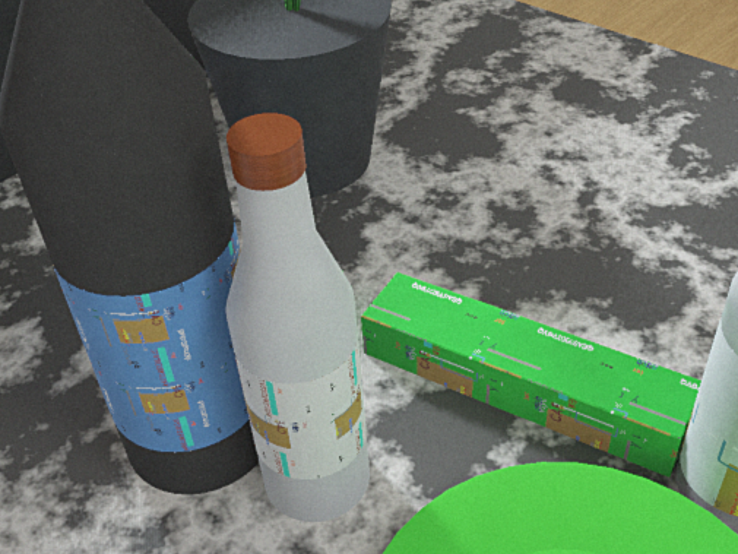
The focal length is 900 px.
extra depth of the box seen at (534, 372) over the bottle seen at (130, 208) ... 14 cm
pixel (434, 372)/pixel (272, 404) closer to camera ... pixel (272, 404)
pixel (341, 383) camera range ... 43 cm
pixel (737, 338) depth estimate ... 40 cm
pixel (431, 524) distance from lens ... 47 cm
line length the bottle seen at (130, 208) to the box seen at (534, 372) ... 25 cm
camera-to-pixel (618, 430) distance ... 50 cm
